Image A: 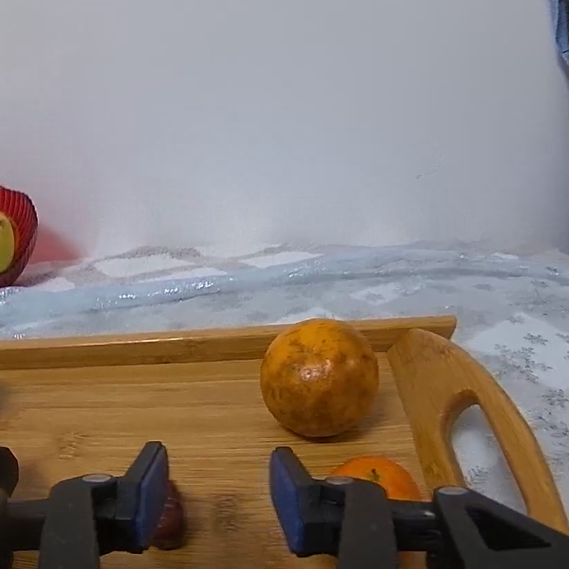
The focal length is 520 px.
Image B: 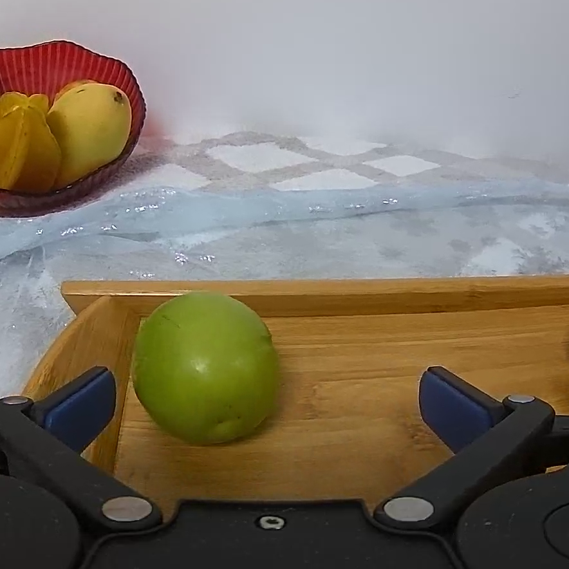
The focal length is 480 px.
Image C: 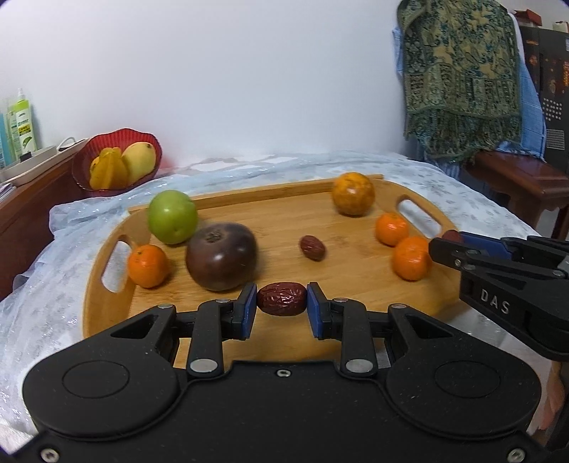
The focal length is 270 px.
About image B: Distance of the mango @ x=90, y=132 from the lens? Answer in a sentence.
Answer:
From the look of it, the mango @ x=90, y=132 is 15 inches from the camera.
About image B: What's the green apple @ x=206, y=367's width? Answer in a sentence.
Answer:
The real-world width of the green apple @ x=206, y=367 is close to 2 inches.
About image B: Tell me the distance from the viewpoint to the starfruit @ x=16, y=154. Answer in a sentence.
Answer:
The estimated depth of the starfruit @ x=16, y=154 from the camera is 13 inches.
